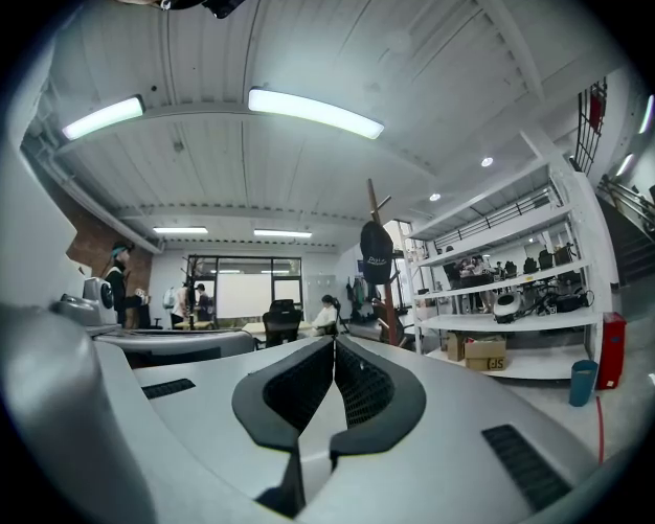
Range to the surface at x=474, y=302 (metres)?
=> 2.67 metres
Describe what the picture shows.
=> A wide fisheye view shows a dark gripper over a pale surface in a large white room, with a black cap hanging from a wooden stand, white shelves holding boxes and equipment, and people in the distance.
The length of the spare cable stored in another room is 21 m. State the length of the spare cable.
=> The spare cable is 21 m long.
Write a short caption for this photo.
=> A fisheye view of a bright indoor workspace with white shelves and a few people in the background.
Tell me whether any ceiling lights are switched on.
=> Yes, several ceiling lights are on.
